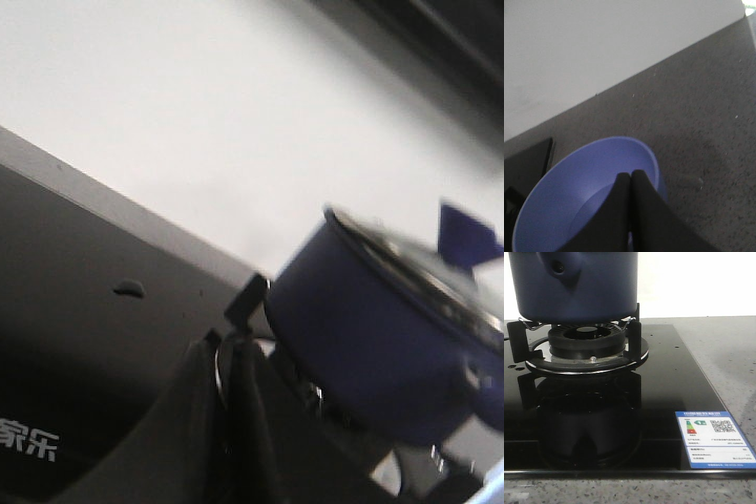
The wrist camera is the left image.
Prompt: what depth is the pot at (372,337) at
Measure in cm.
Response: approx. 30.7 centimeters

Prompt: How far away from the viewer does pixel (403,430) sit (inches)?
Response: approx. 12.3 inches

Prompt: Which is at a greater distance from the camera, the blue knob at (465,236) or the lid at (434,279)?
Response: the blue knob

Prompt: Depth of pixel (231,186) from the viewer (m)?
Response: approx. 0.589 meters

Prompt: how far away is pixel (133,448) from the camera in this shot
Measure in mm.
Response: approx. 71 millimeters

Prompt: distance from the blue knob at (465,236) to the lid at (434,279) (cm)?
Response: approx. 6.4 centimeters

